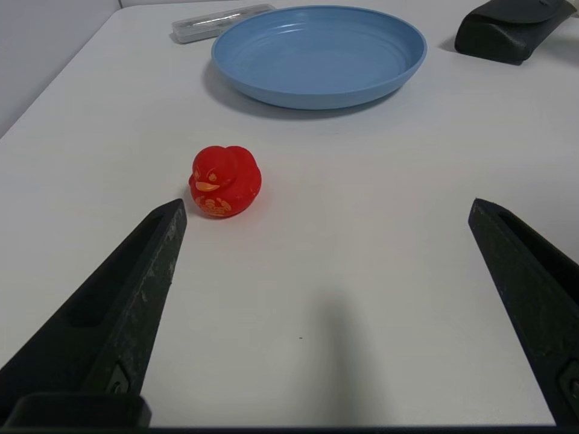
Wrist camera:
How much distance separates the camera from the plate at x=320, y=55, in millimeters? 397
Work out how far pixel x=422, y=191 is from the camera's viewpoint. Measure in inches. 10.1
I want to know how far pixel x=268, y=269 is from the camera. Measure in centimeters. 21.8
